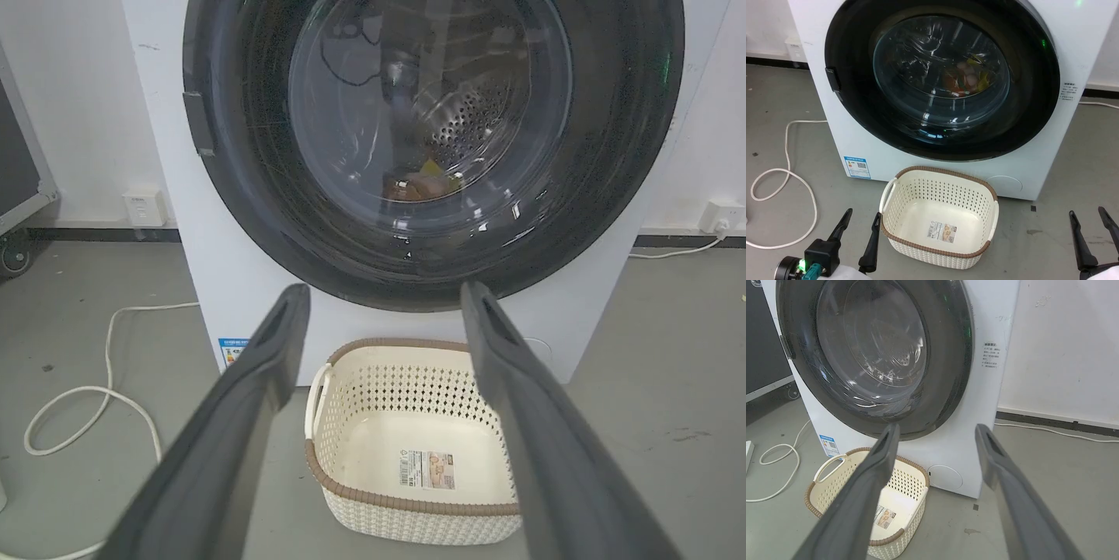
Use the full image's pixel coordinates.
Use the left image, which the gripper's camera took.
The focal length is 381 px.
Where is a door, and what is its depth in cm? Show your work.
Location: (618, 155)
Endpoints: (202, 155), (656, 155)
Size in pixels = 656 - 202 = 454 px
Physical size ≈ 48.7 cm
Depth = focal length * physical size / size in pixels = 381 * 48.7 / 454 = 40.9 cm
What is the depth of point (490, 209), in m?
0.490
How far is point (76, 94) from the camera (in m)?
0.890
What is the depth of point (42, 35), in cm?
81.5
